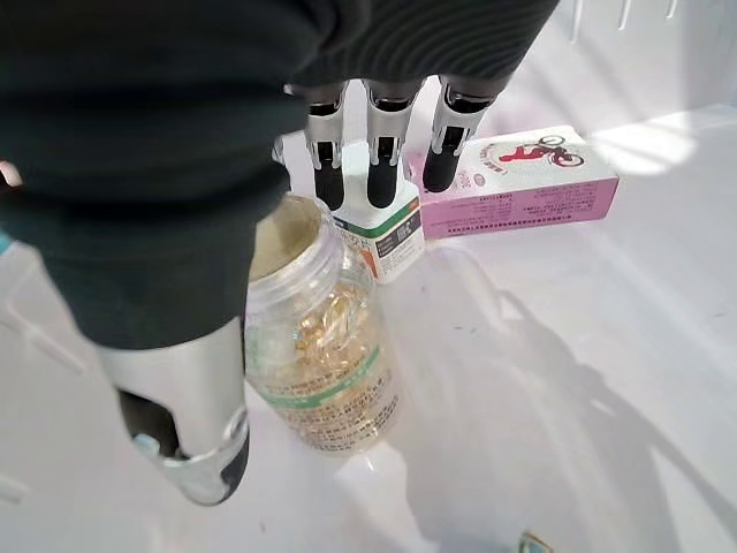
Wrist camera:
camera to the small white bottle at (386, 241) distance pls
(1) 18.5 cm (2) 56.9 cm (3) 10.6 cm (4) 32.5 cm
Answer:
(1)
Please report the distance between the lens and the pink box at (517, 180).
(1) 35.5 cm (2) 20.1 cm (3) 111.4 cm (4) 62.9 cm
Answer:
(2)
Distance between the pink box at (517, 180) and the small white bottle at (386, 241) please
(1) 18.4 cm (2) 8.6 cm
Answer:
(2)
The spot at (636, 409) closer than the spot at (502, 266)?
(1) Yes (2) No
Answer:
(1)
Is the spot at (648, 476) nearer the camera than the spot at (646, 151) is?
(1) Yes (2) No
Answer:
(1)
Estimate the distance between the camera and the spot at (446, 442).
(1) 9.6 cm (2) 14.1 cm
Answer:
(2)
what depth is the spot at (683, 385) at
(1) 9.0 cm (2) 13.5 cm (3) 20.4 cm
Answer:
(2)
